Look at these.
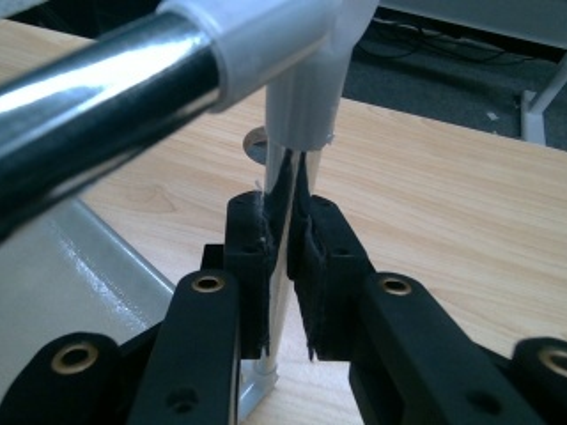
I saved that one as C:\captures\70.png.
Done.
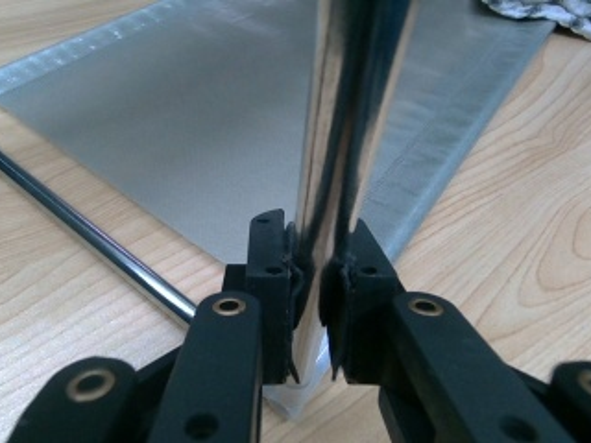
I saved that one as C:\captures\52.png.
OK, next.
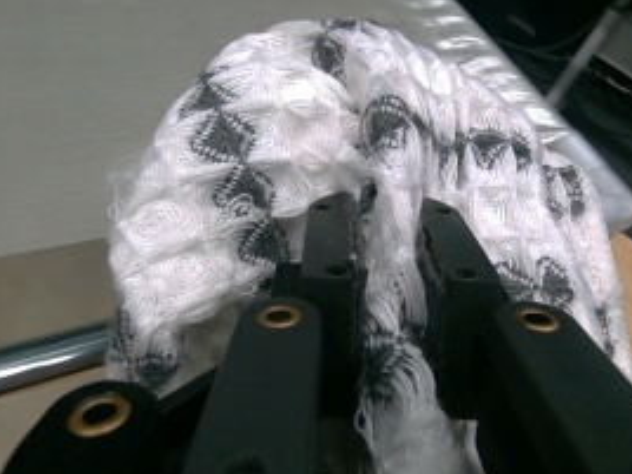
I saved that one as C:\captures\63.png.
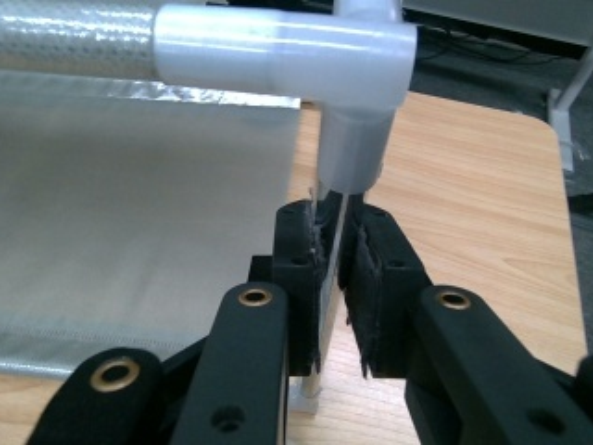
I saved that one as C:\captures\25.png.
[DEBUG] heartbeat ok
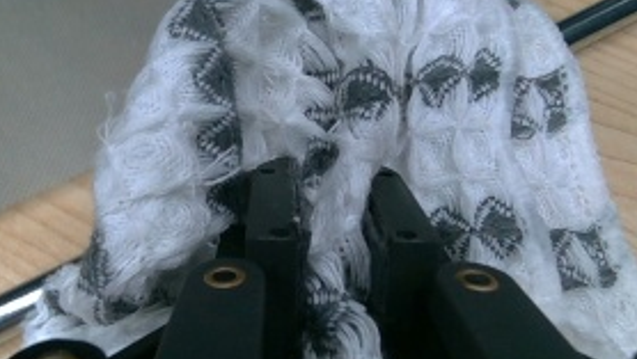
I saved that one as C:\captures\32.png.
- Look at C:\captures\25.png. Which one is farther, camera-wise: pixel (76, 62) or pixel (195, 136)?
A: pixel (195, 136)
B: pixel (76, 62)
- A
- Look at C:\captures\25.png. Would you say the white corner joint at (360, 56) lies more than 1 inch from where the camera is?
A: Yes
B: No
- A
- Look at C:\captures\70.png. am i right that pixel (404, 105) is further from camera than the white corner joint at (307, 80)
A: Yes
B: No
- A
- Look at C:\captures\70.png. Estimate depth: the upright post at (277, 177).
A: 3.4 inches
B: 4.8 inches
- A
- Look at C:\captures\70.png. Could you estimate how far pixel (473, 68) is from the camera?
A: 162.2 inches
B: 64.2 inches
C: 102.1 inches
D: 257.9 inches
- B
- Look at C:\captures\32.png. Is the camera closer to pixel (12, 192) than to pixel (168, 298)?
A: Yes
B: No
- B
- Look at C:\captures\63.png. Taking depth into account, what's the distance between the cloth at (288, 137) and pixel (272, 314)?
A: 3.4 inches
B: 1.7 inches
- B
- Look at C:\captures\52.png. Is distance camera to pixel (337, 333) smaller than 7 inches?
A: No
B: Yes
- B
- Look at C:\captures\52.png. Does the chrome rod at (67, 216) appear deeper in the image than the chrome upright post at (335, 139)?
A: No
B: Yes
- B
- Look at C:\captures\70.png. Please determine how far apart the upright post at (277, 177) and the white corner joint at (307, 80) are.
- 1.0 inches
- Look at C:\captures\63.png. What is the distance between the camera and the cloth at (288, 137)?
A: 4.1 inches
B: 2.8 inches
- A
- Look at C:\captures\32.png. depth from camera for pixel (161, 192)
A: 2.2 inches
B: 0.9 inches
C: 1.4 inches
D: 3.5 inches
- D
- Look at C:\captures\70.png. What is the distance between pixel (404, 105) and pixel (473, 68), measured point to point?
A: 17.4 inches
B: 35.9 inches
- A
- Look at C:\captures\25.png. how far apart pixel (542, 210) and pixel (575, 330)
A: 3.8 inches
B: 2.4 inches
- A
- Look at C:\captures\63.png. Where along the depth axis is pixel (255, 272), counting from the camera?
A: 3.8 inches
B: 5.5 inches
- A
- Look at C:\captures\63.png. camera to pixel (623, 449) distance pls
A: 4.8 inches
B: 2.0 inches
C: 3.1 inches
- B
